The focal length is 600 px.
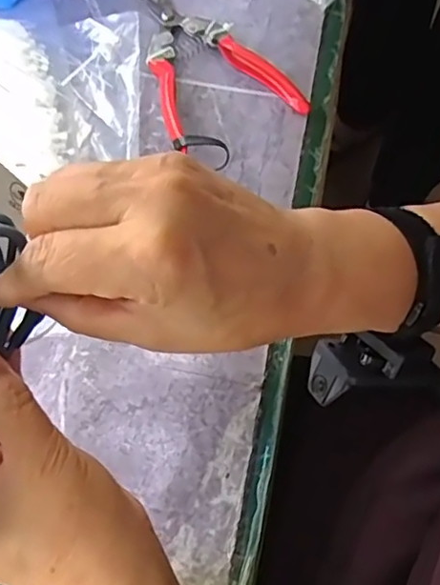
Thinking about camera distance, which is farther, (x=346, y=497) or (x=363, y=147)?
(x=363, y=147)

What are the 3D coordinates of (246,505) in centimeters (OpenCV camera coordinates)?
(1.5, 12.1, 34.1)

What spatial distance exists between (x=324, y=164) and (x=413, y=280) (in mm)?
168

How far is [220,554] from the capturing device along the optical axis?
1.084 feet

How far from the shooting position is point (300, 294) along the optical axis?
24.0 cm

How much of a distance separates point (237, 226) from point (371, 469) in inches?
8.88

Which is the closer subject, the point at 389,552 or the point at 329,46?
the point at 389,552

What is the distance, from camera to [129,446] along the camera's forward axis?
0.35 m

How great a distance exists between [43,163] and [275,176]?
0.510 ft

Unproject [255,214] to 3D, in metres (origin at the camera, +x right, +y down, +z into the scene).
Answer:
(0.014, -0.030, 0.235)

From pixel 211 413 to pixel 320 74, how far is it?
0.855ft

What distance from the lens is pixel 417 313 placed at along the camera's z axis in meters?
0.28

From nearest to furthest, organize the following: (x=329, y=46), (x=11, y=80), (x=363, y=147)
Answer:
(x=11, y=80) < (x=329, y=46) < (x=363, y=147)

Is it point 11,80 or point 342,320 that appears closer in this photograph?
point 342,320

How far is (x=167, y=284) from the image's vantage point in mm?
203

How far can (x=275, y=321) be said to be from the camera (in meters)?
0.24

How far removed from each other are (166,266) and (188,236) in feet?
0.04

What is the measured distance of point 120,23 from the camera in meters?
0.44

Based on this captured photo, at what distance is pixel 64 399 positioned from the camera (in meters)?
0.36

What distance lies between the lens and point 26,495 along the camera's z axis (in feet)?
0.74

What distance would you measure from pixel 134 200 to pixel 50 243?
0.03m

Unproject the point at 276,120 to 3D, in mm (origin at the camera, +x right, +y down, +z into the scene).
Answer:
(40, -122, 431)

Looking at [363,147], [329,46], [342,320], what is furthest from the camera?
[363,147]
